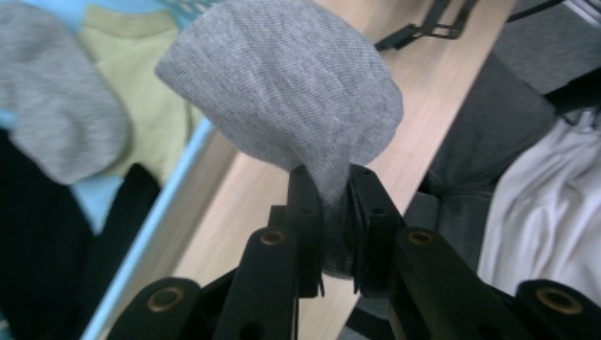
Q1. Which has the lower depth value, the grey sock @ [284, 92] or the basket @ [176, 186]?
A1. the grey sock

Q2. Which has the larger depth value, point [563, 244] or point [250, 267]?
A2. point [563, 244]

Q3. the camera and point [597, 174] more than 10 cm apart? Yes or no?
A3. yes

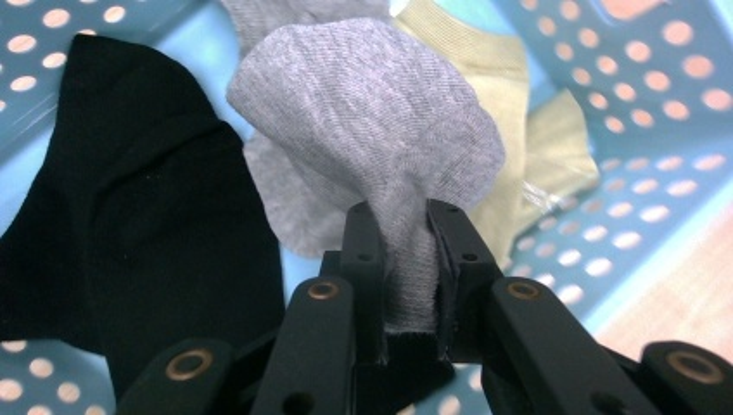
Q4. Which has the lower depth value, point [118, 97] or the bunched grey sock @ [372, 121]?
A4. the bunched grey sock @ [372, 121]

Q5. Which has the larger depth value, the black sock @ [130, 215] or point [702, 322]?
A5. point [702, 322]

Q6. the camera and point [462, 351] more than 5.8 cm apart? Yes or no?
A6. yes

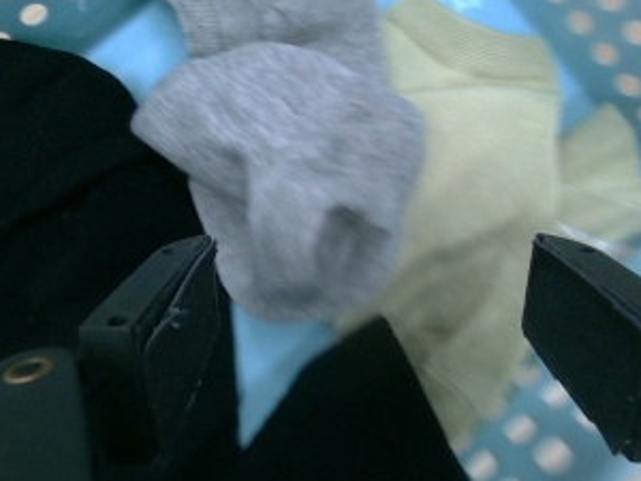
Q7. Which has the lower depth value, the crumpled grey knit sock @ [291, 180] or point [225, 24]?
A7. the crumpled grey knit sock @ [291, 180]

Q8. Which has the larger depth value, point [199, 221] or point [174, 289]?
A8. point [199, 221]

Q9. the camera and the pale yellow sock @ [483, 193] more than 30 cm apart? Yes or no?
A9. no

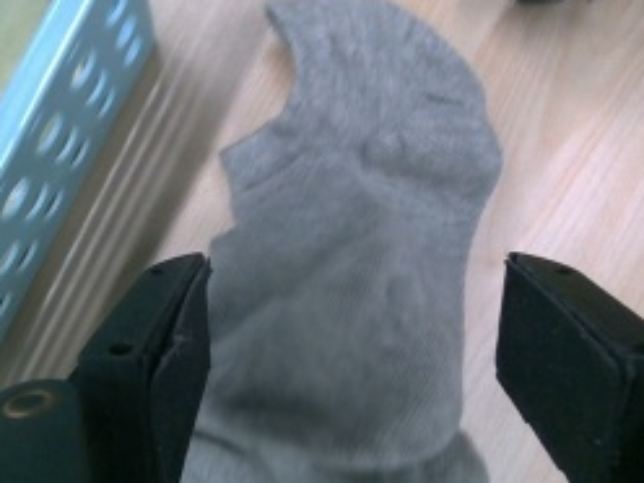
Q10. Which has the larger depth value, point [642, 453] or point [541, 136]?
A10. point [541, 136]

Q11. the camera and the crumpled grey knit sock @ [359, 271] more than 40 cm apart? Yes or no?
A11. no

